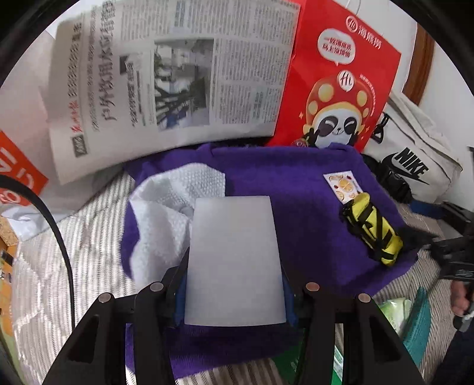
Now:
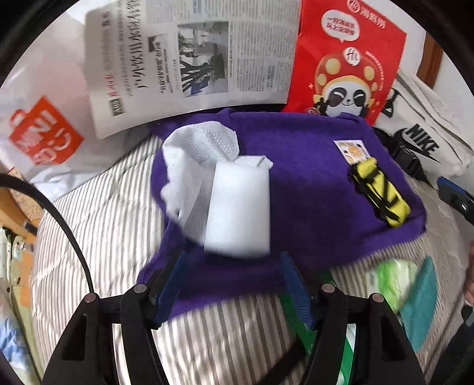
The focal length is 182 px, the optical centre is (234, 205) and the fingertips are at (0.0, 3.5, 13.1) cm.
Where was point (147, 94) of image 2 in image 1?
[116, 128]
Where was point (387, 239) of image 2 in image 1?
[382, 280]
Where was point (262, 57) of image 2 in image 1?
[249, 82]
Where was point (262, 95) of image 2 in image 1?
[247, 127]
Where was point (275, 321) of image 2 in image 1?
[270, 378]
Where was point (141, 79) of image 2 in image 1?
[109, 109]
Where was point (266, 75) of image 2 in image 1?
[252, 104]
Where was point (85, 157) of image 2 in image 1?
[50, 200]
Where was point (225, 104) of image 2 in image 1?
[205, 139]
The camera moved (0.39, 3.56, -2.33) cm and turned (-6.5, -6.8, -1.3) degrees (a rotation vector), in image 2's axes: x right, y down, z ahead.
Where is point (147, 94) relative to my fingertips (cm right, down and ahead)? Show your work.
In image 1: (116, 128)
Lens distortion: too large to triangulate
Depth by eye ≈ 16.4 cm
Right of the camera ≈ -10.0 cm
Down from the camera ≈ -12.9 cm
From the fingertips = (right, down, depth) - fingertips = (-10.0, -12.9, 16.4) - (0.0, 3.5, 13.1) = (-10.0, -16.4, 3.3) cm
Between the fingers? no
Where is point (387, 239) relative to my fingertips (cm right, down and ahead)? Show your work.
In image 1: (382, 280)
Lens distortion: too large to triangulate
Depth by eye ≈ 14.2 cm
Right of the camera ≈ 16.7 cm
Down from the camera ≈ 3.7 cm
From the fingertips = (right, down, depth) - fingertips = (16.7, 3.7, 14.2) - (0.0, 3.5, 13.1) = (16.7, 0.2, 1.1) cm
Between the fingers? no
